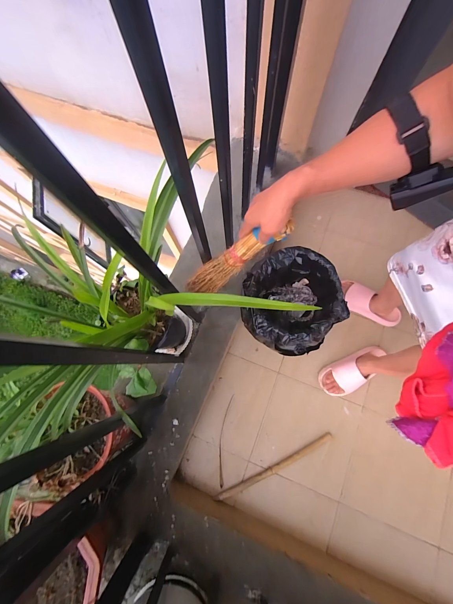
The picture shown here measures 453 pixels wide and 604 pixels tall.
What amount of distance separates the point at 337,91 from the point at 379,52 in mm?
120

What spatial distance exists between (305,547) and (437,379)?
751 mm

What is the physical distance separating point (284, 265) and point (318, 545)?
83.6 centimetres

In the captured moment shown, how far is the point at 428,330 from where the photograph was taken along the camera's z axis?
554 mm

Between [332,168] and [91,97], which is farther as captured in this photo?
[91,97]

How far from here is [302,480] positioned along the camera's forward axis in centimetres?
80.2

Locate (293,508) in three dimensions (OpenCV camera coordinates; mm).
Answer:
(207, 641, 778)

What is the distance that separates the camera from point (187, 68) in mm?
852

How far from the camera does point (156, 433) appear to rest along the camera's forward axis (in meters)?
0.727

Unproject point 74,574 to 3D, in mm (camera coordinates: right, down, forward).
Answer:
(-305, 547, 502)

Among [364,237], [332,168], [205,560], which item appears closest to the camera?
[332,168]

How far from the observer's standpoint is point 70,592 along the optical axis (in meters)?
0.498

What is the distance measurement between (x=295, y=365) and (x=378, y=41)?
3.060 feet

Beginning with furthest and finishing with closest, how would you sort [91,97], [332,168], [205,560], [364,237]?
[91,97] → [364,237] → [205,560] → [332,168]

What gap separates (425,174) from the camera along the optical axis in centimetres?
29.9

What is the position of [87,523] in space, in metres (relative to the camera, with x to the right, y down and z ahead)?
(-0.266, 0.422, 0.478)

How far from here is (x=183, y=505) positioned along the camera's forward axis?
72.9 centimetres

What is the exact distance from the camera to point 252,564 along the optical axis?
2.124 ft

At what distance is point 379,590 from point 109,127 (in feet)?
6.484

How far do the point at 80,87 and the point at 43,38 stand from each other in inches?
7.44

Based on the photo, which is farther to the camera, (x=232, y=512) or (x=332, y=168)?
(x=232, y=512)

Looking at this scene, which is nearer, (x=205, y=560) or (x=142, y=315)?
(x=142, y=315)

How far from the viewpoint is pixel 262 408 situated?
0.862m
